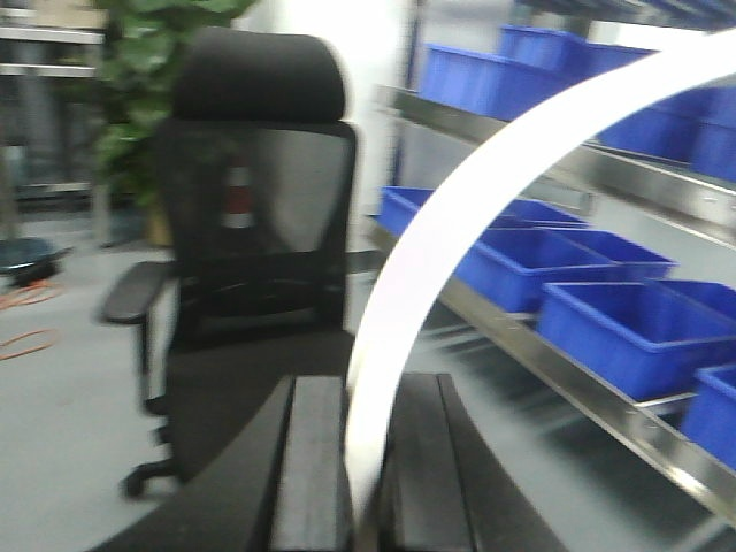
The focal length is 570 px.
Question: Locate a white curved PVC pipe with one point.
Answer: (460, 220)

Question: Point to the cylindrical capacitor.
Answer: not visible

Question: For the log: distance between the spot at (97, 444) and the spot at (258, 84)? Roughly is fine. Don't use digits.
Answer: one hundred eight centimetres

